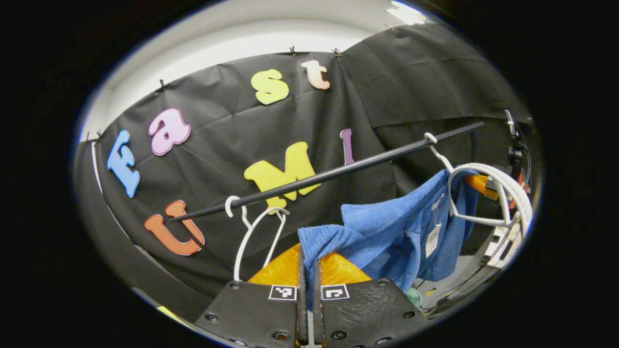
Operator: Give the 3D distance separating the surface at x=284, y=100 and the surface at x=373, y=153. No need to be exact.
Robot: 69 cm
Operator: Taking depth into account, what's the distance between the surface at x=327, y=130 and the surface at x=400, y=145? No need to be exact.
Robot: 49 cm
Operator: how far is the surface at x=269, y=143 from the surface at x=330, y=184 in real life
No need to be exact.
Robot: 39 cm
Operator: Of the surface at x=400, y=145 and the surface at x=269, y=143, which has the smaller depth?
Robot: The surface at x=269, y=143
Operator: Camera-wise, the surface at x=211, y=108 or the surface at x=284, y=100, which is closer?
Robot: The surface at x=211, y=108
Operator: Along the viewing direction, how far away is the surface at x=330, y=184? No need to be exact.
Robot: 81 cm
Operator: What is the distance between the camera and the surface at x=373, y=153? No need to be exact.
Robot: 97 cm
